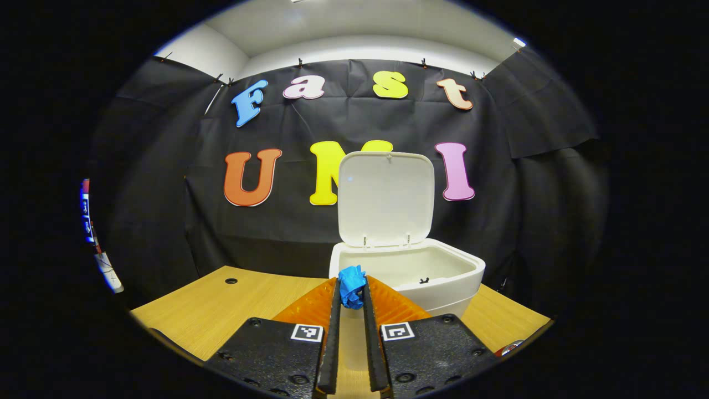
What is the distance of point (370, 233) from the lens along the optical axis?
12.22 inches

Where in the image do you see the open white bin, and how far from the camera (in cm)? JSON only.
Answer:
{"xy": [443, 280], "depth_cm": 14.4}

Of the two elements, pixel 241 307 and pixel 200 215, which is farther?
pixel 200 215

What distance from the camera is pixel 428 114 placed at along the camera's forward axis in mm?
659

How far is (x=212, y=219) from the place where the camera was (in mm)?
616

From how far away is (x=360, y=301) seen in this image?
4.69 inches

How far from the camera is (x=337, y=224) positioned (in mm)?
662

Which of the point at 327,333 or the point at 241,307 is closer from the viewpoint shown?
the point at 327,333

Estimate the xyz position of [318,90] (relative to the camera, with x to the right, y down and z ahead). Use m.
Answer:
(-0.160, -0.610, 0.663)

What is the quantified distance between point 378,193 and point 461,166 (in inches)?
22.07

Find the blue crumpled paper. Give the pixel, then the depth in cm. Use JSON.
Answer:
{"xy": [352, 285], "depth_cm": 12.9}

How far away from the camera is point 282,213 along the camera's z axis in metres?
0.649

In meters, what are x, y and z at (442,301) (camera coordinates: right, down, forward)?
(0.094, 0.116, 0.143)

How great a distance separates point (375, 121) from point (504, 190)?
0.694m

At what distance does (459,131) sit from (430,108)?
7.08 inches

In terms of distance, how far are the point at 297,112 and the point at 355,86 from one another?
1.040 feet

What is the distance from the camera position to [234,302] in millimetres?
352

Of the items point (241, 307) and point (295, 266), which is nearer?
point (241, 307)

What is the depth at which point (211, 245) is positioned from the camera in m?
0.619
